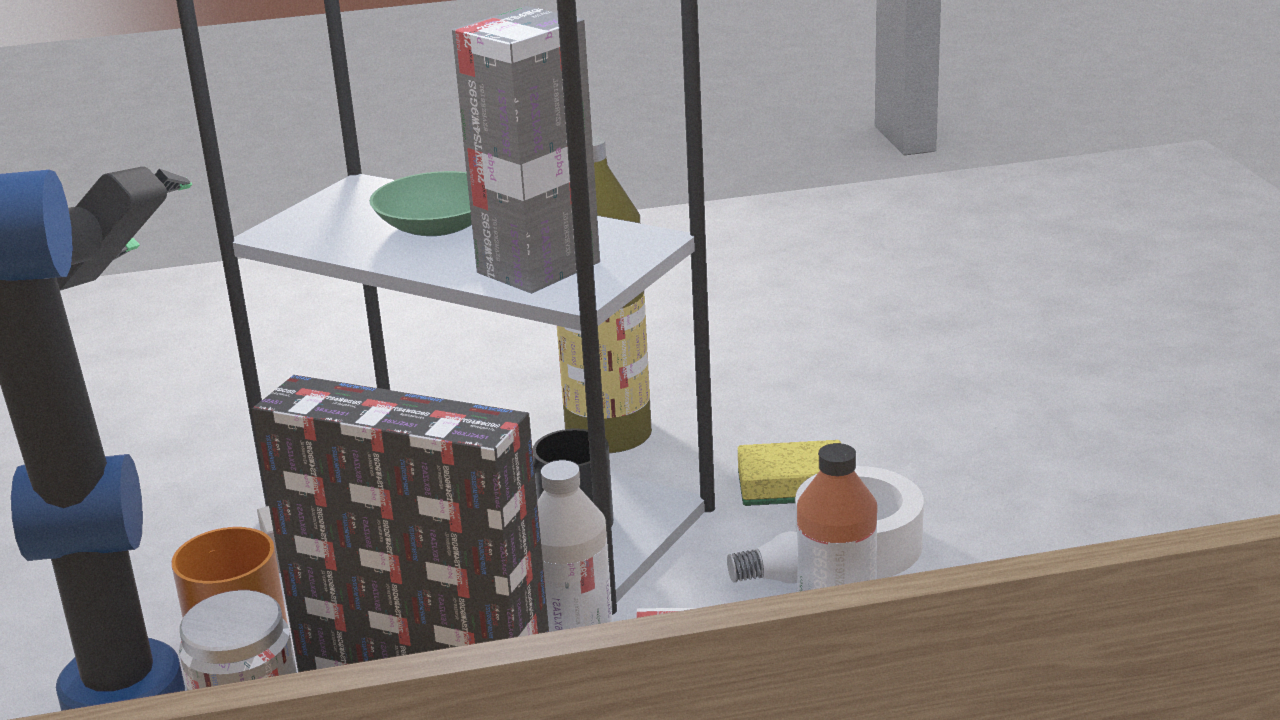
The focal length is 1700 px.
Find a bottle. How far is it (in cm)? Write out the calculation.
Location: (836, 524)
Endpoints: (797, 517), (876, 517)
Size in the image = 876 - 797 = 79 px
Real size ≈ 6.3 cm
Depth = focal length · real size / size in the image = 1700 · 6.3 / 79 = 135.6 cm
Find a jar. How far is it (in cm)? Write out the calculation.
Location: (234, 640)
Endpoints: (180, 645), (288, 628)
Size in the image = √((288 - 180)² + (645 - 628)²) = 109 px
Real size ≈ 7.7 cm
Depth = focal length · real size / size in the image = 1700 · 7.7 / 109 = 120.1 cm
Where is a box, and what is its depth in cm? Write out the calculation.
Location: (520, 147)
Endpoints: (504, 13), (524, 290)
Size in the image = √((524 - 504)² + (290 - 13)²) = 278 px
Real size ≈ 21.9 cm
Depth = focal length · real size / size in the image = 1700 · 21.9 / 278 = 133.9 cm
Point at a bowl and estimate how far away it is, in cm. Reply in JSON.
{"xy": [425, 203], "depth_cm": 153.4}
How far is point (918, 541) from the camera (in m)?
1.488
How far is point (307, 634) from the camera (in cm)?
131.1
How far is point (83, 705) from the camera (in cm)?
131.7
